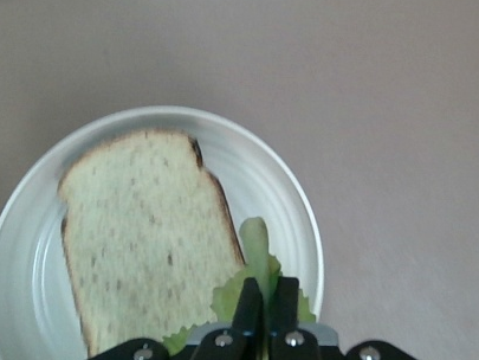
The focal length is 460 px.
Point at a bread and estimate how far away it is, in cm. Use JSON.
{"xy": [149, 238], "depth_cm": 28.0}
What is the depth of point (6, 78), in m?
0.32
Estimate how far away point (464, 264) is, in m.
0.30
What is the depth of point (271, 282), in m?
0.15
